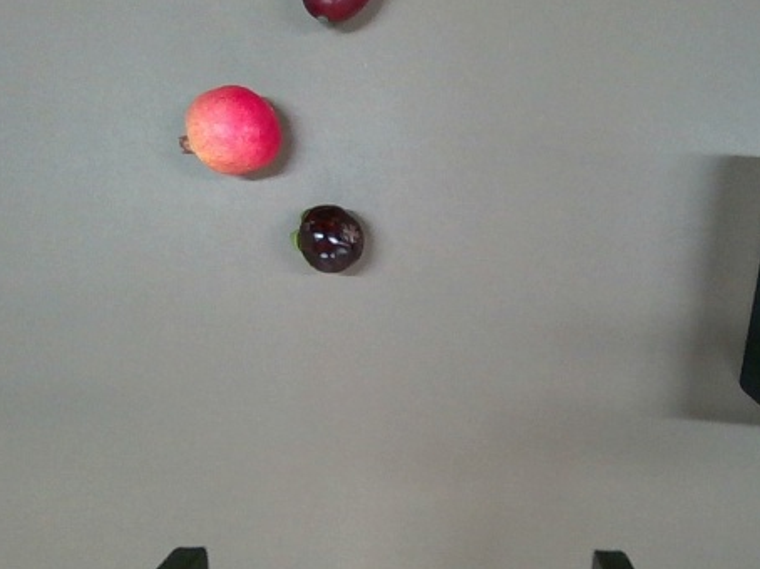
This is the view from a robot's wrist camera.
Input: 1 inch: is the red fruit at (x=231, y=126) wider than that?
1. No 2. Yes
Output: 2. Yes
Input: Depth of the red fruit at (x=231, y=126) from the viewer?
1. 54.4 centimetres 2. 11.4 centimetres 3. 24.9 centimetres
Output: 1. 54.4 centimetres
